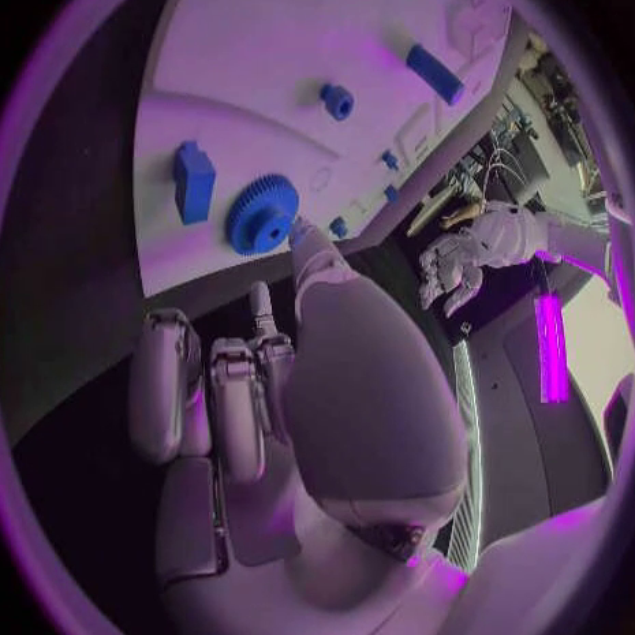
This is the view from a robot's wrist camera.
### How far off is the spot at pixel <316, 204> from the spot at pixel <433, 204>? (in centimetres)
roughly 156.7 cm

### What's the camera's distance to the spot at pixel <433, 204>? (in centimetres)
roughly 124.3 cm

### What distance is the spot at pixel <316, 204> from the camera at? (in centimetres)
roughly 18.5 cm

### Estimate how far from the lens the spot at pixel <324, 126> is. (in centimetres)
roughly 9.8 cm

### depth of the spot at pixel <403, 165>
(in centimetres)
roughly 24.2 cm

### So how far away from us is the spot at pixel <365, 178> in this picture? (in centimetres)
roughly 20.5 cm

